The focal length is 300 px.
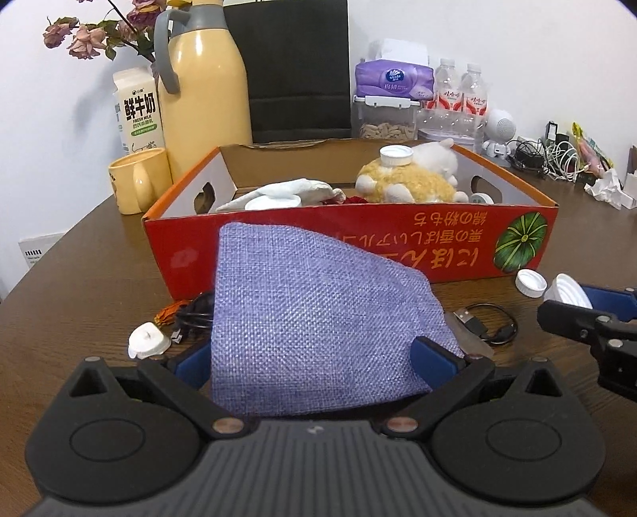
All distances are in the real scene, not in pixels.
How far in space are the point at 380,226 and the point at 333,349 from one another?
88 mm

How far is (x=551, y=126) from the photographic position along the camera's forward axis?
527mm

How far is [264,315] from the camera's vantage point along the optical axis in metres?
0.13

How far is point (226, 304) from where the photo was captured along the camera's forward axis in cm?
13.1

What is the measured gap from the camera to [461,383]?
0.247ft

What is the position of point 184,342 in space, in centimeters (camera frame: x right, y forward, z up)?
(-8.7, 18.0, -5.1)

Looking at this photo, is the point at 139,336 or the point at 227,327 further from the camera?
the point at 139,336

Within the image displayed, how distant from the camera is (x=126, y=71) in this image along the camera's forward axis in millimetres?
372

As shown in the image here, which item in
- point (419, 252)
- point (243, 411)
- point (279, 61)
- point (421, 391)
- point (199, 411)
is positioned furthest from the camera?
point (279, 61)

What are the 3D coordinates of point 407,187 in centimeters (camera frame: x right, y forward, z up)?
(6.9, 21.3, 5.9)

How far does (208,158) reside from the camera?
311 mm

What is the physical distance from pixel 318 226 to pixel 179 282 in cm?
11.1

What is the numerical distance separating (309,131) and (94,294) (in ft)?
1.42

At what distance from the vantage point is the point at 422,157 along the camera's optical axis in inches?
10.28

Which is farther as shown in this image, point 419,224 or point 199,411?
point 419,224

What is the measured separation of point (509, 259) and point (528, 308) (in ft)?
0.15

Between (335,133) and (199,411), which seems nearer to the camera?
(199,411)

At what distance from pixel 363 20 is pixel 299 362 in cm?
64.8

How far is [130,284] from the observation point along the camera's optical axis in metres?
0.24

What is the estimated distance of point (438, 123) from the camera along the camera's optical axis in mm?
540

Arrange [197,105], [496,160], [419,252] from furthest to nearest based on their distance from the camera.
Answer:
1. [496,160]
2. [197,105]
3. [419,252]

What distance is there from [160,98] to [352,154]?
0.29 m

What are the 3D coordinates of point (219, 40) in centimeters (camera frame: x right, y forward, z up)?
(-13.6, 31.4, 31.9)
